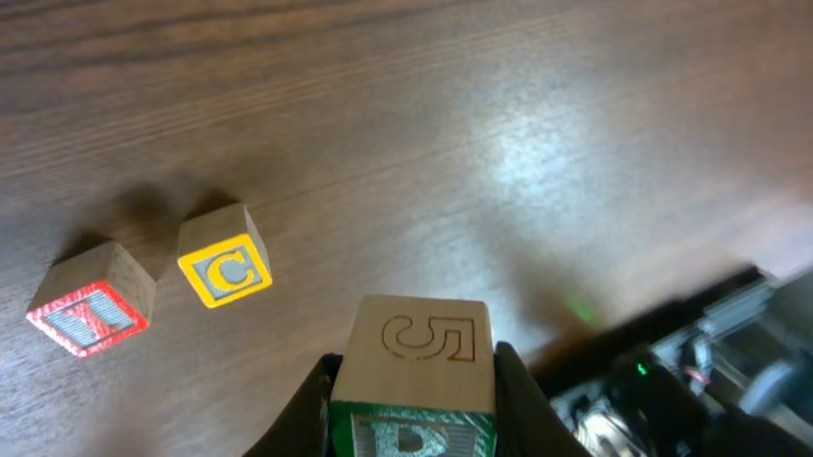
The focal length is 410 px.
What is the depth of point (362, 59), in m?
0.181
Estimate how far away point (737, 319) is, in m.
0.430
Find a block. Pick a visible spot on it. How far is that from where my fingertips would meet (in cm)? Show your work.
Where the fingertips would meet: at (402, 375), depth ~ 9.5 cm
Block: at (94, 297), depth ~ 15.7 cm
Forward = object depth - fingertip depth = 15.7 - 9.5 = 6.2 cm
Right of the fingertips ~ -11.9 cm
Down from the fingertips ~ -0.7 cm
Distance = sqrt(forward**2 + right**2 + down**2) = sqrt(6.2**2 + (-11.9)**2 + (-0.7)**2) = 13.4 cm
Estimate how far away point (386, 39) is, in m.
0.180
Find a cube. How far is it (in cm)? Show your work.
Position in the image: (224, 264)
Edge pixels: (205, 215), (238, 297)
Size in the image = sqrt((238 - 205)**2 + (297 - 215)**2) = 88 px
Actual size ~ 3.9 cm
Distance = focal length * actual size / size in the image = 410 * 3.9 / 88 = 18.2 cm
